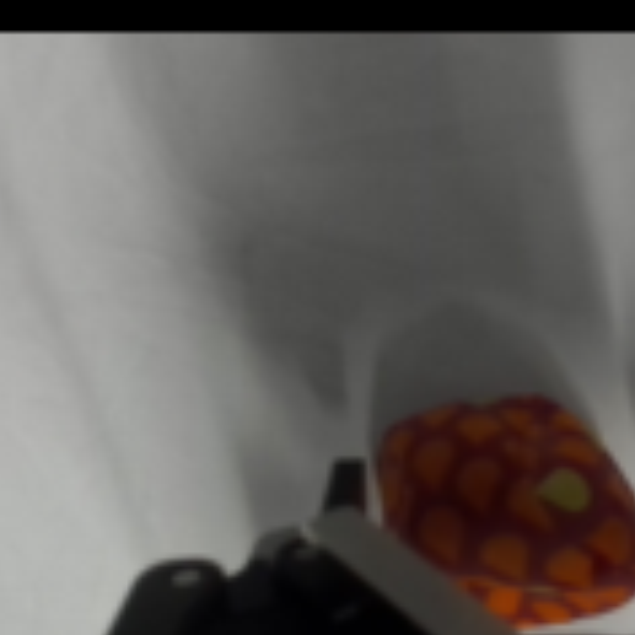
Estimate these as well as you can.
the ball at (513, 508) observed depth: 13.0 centimeters
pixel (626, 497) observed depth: 13.7 centimeters
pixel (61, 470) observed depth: 20.1 centimeters
